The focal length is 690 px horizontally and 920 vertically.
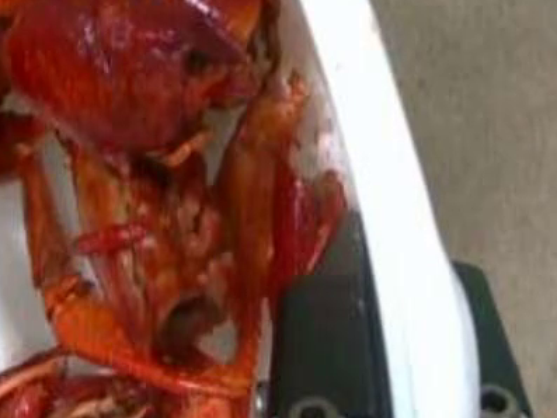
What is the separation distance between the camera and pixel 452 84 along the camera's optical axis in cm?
71.6

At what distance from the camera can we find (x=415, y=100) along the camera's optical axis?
0.733 meters

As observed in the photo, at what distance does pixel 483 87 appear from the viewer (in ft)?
2.308

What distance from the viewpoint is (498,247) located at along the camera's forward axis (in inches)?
27.63

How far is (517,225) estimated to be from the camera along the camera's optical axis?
69.3 cm

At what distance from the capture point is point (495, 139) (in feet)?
2.295

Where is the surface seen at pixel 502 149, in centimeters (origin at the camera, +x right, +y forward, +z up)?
(23.3, 69.8, 4.5)

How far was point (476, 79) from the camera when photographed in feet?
2.316

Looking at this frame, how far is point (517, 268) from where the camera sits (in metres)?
0.695

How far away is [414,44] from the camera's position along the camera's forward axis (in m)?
0.731
